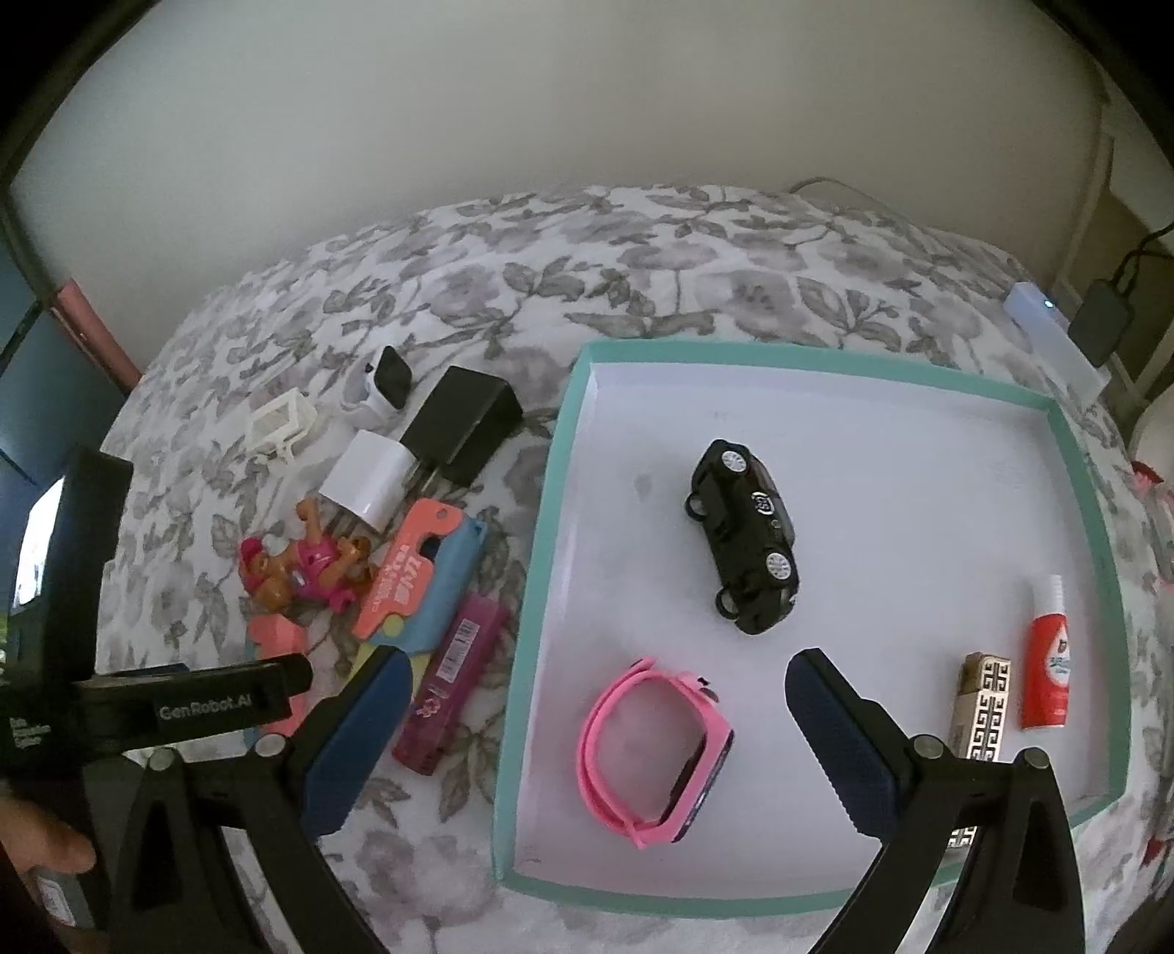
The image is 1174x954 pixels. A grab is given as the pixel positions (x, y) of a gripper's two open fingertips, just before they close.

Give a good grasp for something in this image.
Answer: [[566, 804], [743, 695]]

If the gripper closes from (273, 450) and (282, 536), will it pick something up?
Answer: No

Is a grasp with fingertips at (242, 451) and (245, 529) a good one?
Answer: No

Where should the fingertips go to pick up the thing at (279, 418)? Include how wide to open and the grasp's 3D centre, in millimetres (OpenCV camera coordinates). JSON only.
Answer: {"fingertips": [[249, 459], [321, 419]], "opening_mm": 72, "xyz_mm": [-214, -52, 254]}

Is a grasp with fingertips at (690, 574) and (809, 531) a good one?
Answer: Yes

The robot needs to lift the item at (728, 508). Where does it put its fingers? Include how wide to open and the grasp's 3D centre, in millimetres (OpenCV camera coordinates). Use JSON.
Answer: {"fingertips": [[690, 556], [806, 525]], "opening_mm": 51, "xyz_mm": [62, 10, 172]}

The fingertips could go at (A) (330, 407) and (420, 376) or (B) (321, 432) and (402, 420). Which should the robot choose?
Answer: A

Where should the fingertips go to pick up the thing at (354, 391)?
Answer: [[335, 396], [417, 375]]

